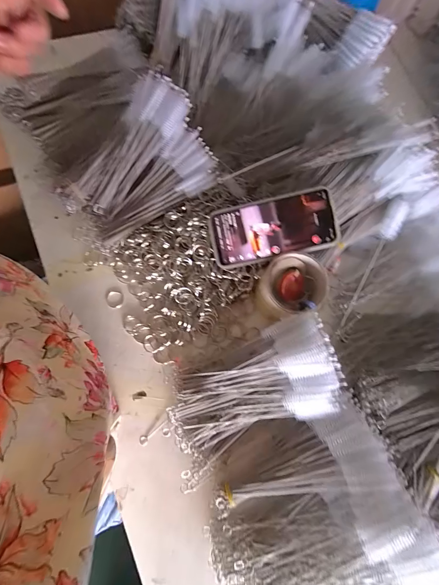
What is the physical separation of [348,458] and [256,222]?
0.303 metres

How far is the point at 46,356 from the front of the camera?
227 millimetres

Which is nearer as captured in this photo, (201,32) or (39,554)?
(39,554)

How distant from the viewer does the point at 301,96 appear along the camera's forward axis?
413 mm

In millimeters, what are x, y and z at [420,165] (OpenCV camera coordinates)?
(250, -157, 332)

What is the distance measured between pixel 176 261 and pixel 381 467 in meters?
0.342

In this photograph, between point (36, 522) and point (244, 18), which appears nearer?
point (36, 522)

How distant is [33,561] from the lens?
0.140 m

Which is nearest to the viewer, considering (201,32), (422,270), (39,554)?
(39,554)

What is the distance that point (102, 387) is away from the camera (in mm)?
250

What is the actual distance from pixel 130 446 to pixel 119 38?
649 millimetres

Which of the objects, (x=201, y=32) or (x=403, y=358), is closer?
(x=403, y=358)

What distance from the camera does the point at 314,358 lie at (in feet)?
0.959

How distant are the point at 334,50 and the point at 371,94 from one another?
0.338ft

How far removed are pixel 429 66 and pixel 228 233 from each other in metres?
0.593

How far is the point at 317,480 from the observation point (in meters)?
0.304

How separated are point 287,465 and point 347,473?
0.066 m

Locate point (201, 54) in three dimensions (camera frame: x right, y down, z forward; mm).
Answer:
(-30, -403, 453)

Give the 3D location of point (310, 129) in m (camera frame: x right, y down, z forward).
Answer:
(0.129, -0.230, 0.377)

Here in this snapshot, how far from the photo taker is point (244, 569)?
299 millimetres

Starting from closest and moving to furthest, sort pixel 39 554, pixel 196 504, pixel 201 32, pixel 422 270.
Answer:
pixel 39 554 → pixel 196 504 → pixel 422 270 → pixel 201 32

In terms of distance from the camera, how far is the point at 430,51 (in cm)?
53.9

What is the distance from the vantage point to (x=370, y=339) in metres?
0.390
